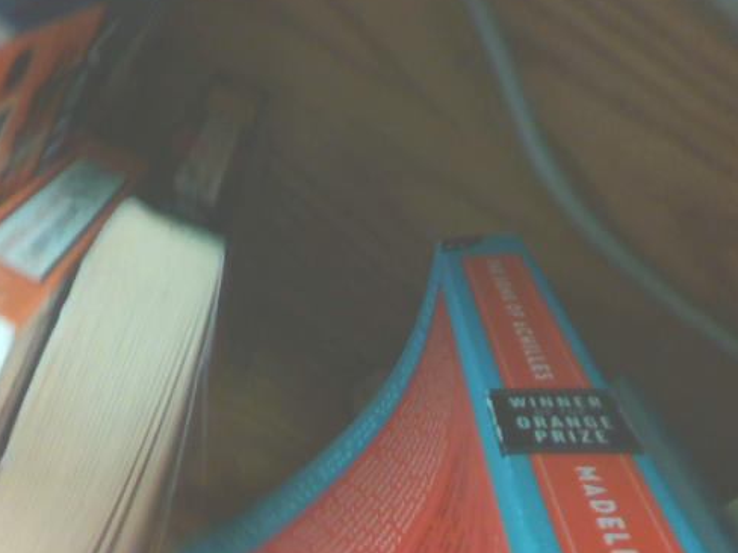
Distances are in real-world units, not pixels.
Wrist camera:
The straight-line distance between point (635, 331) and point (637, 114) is 11 centimetres.
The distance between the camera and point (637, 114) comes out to 43 centimetres.
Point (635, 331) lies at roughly 46 centimetres from the camera.
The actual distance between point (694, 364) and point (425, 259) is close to 15 centimetres.
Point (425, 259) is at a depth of 44 centimetres.
